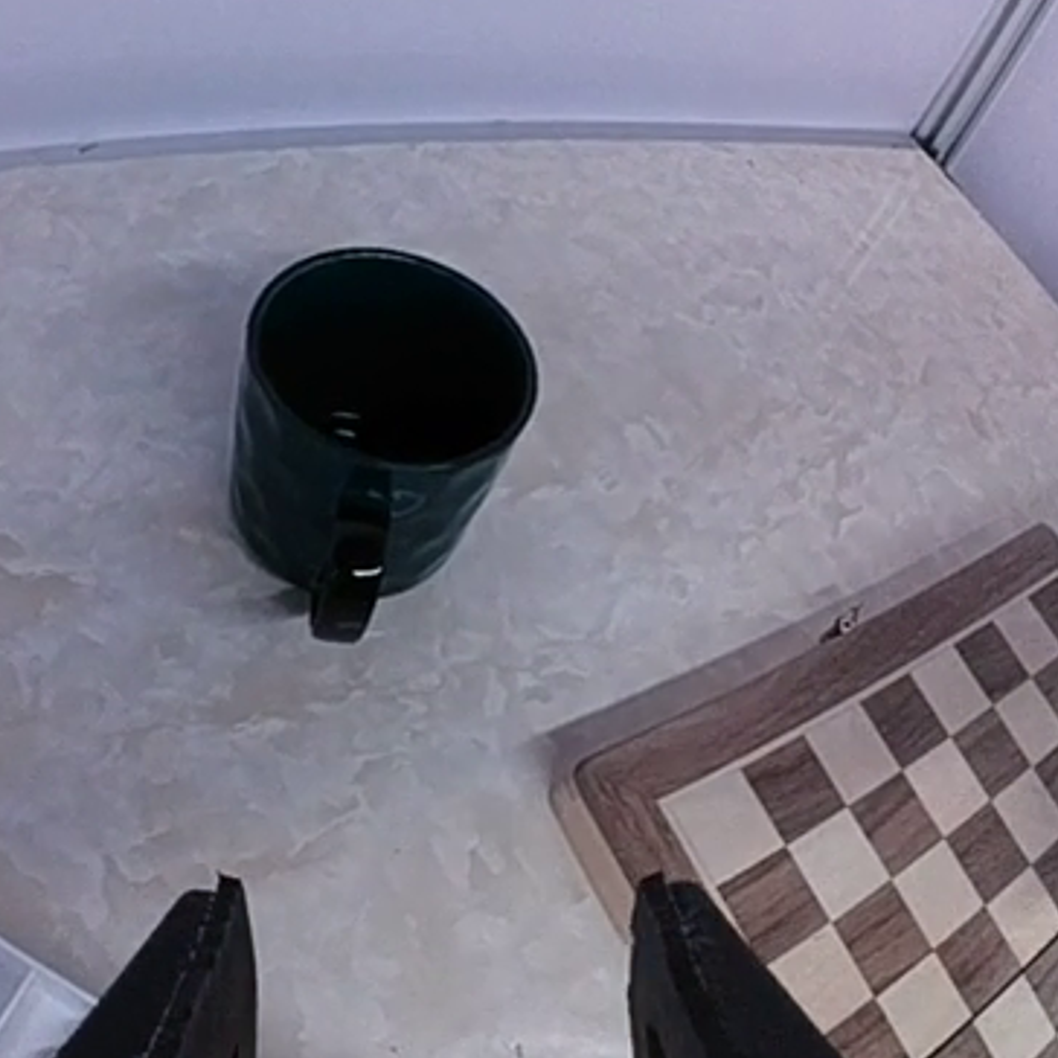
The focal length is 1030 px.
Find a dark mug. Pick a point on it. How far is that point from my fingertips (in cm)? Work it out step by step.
Where the fingertips would meet: pixel (441, 930), depth ≈ 9.4 cm
Dark mug: pixel (388, 376), depth ≈ 35.7 cm
Forward = object depth − fingertip depth = 35.7 − 9.4 = 26.3 cm
Right of the fingertips ≈ -1.5 cm
Down from the fingertips ≈ -6.7 cm
Distance = √(forward² + right² + down²) = √(26.3² + (-1.5)² + (-6.7)²) = 27.2 cm
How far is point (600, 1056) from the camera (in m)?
0.263
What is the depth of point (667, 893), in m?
0.089
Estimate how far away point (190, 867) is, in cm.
27.4
